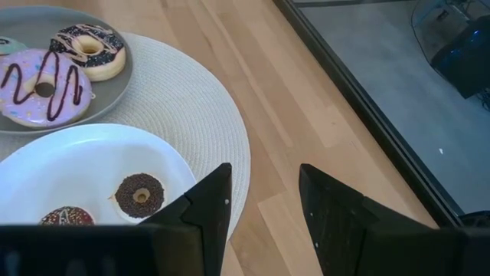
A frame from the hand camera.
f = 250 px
Question: If this photo were printed on thin paper, held up to a light and viewed from the back, on which side would the grey plate near (31,24) be: left or right?
Answer: Right

Question: Of the gripper's left or right sides in the wrist camera view, which one lacks the pink donut near (34,66)?
Answer: Right

Question: To reach the pink donut near (34,66) from the image centre, should the gripper move away from or towards the image's right edge?
Answer: Away from

Question: A vertical line starts at the photo's centre and slides sideways. To reach a side edge without ever crossing the chocolate donut near (89,43), which way should it slide, left or right?
Answer: Right

Question: Which half of the photo should I crop off to keep the part of the white plate near (66,171), left or right?
Answer: Right

